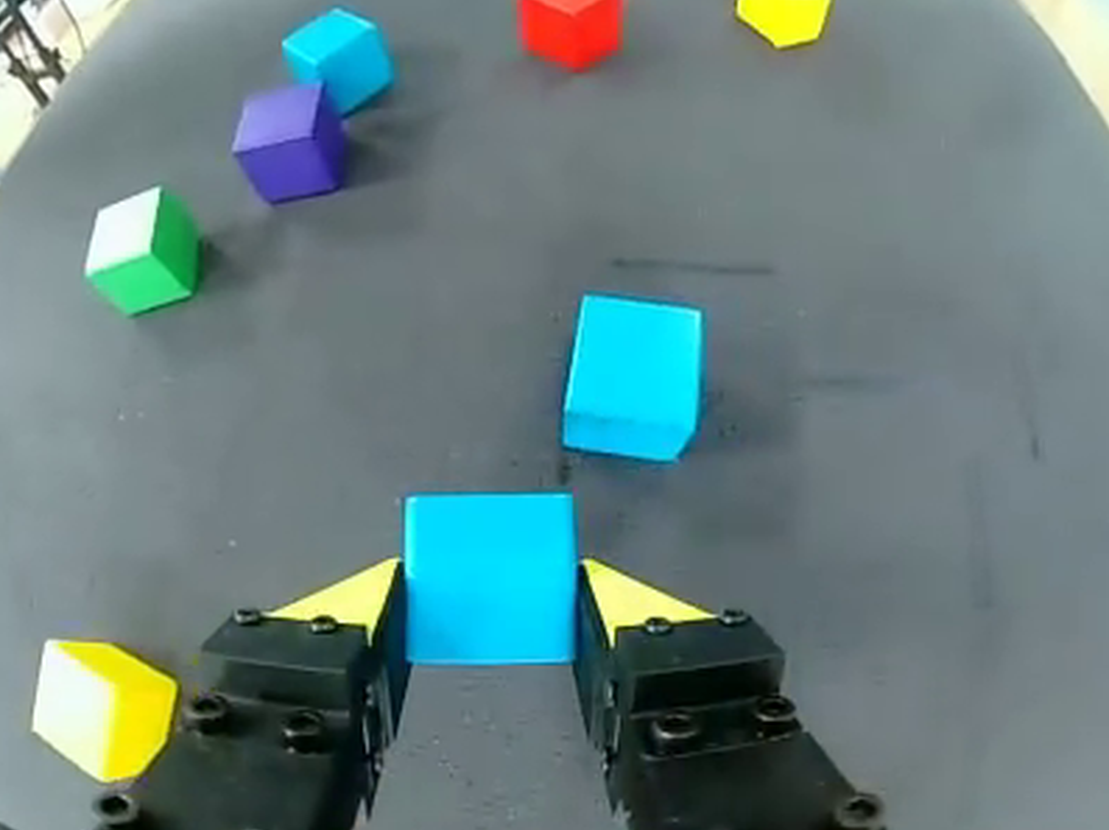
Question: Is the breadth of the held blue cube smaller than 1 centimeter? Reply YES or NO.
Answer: NO

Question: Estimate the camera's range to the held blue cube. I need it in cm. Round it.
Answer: approximately 9 centimeters

